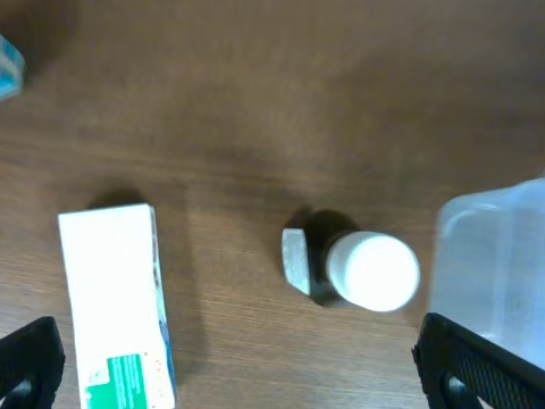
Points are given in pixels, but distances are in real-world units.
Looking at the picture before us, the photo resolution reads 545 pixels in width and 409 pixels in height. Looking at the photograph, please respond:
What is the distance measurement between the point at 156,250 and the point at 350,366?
0.153 meters

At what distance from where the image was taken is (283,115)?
25.9cm

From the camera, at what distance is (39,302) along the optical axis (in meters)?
0.221

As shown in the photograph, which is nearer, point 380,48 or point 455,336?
point 455,336

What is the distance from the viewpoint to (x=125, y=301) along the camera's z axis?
0.202 m

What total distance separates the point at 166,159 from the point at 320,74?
12.5cm

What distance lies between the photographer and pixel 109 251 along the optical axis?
0.663ft

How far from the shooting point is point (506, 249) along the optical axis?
0.281 meters

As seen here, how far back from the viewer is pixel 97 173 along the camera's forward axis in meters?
0.234

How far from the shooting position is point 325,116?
265mm

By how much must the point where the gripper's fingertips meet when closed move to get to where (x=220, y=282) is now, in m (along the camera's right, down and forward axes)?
(-0.026, 0.018, 0.148)

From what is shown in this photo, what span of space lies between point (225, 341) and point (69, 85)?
19.9cm

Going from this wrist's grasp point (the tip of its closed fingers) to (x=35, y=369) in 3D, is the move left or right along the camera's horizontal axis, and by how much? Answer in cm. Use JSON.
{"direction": "left", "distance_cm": 4.5}

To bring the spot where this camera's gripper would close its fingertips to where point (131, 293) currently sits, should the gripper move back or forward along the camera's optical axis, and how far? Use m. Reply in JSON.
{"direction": "forward", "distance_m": 0.108}

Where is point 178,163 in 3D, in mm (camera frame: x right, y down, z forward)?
(-63, -28, 244)

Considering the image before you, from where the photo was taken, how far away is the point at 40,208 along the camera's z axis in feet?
0.740

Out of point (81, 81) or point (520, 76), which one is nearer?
point (81, 81)

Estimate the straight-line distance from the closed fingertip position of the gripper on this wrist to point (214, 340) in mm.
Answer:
158

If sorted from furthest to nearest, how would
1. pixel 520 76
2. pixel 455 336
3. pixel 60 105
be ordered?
pixel 520 76
pixel 60 105
pixel 455 336

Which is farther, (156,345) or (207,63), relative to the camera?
(207,63)

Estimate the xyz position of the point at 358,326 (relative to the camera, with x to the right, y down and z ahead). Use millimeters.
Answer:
(58, 84, 258)

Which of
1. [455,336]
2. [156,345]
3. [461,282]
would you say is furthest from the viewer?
[461,282]

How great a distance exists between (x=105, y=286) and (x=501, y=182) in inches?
11.16

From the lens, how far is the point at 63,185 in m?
0.229

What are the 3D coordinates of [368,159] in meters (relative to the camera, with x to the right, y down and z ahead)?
(0.068, -0.032, 0.268)

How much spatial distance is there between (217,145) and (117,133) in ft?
0.220

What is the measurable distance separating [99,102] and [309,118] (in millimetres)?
144
